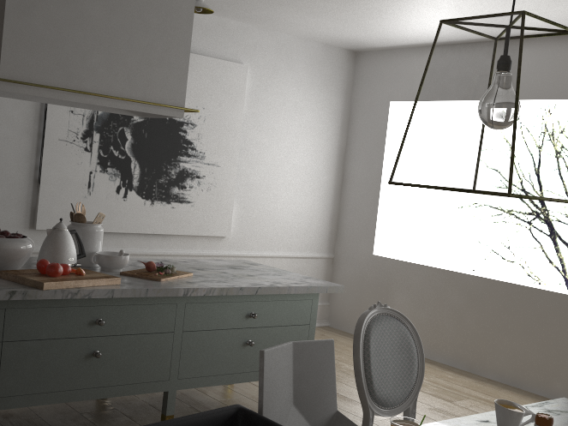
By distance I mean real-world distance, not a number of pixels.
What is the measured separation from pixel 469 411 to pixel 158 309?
2.12 m

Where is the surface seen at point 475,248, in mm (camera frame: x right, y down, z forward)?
(1501, 274, 5993)

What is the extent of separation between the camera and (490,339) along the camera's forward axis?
212 inches

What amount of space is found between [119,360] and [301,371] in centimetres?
114

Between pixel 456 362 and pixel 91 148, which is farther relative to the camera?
pixel 456 362

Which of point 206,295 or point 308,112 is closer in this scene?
point 206,295

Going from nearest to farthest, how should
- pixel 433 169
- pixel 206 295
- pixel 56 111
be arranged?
pixel 433 169
pixel 206 295
pixel 56 111

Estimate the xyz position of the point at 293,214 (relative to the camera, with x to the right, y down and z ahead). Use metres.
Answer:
(0.08, 0.01, 6.27)

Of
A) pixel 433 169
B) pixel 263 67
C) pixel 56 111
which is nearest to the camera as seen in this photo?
pixel 433 169

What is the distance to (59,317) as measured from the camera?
10.1 ft

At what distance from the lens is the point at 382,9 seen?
15.8 ft

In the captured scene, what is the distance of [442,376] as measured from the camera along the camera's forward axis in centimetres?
525

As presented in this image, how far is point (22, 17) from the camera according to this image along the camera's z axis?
3110 mm

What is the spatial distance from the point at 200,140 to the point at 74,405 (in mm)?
2349

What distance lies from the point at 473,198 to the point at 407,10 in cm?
183

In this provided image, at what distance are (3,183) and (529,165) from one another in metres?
3.70

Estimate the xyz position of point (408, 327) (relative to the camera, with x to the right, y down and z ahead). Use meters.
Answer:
(0.47, 0.43, 2.88)

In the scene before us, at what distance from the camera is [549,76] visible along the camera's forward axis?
5.12 meters

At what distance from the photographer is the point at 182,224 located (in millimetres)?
5543

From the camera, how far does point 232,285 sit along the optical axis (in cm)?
357

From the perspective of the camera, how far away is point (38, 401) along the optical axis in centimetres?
305

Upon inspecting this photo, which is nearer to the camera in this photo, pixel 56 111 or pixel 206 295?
pixel 206 295

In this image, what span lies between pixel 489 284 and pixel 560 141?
1144 millimetres
